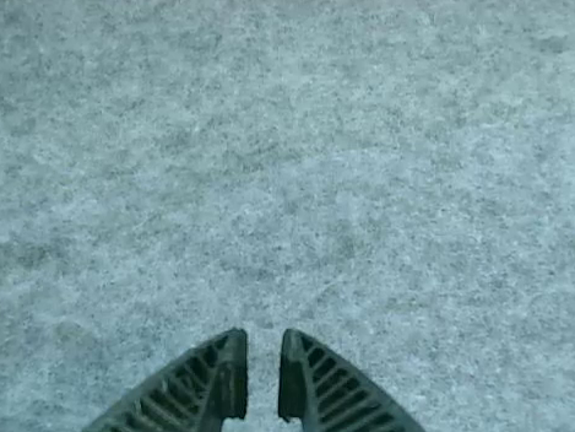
Q1. Where along the depth axis is the point at (499, 111), counting from the camera?
(A) 8 inches
(B) 13 inches
A1. A

Q2. Depth reading at the point at (560, 255)?
(A) 16 inches
(B) 7 inches
(C) 23 inches
(D) 11 inches
A2. B

Q3. What's the distance to the point at (445, 339) from the camera position?
(A) 7 inches
(B) 3 inches
A3. A

Q4. How far is the point at (445, 339) to the point at (211, 63)?
(A) 8 inches
(B) 5 inches
(C) 11 inches
A4. B

Q5. how about the point at (211, 63), is it farther than 10 inches from the camera
(A) Yes
(B) No
A5. B

